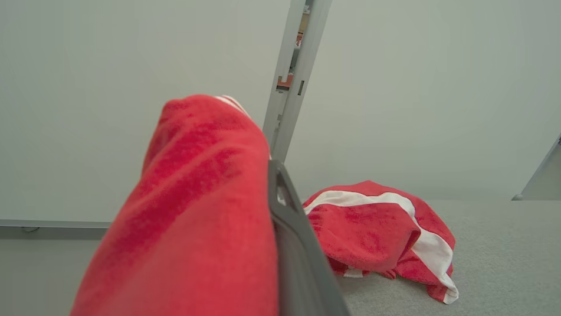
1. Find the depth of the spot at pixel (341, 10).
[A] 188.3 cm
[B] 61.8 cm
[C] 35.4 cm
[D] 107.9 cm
[B]
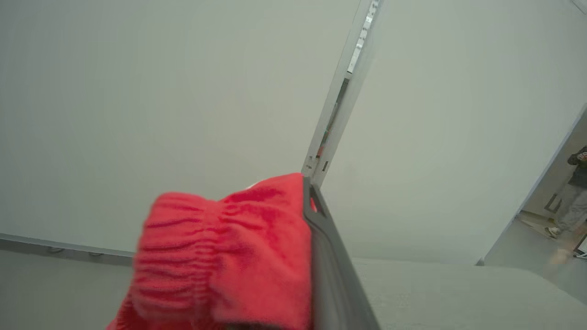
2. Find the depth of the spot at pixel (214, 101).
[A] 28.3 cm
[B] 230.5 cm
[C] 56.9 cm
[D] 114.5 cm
[C]
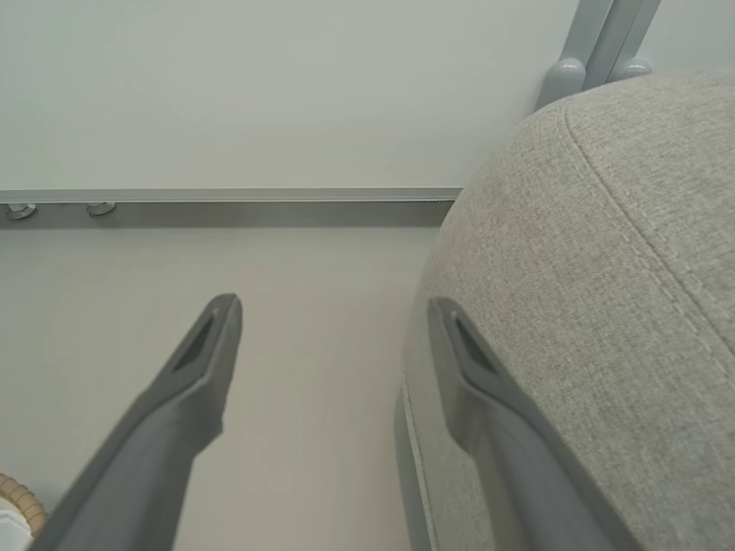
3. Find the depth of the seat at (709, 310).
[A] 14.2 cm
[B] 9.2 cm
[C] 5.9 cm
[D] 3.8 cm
[A]
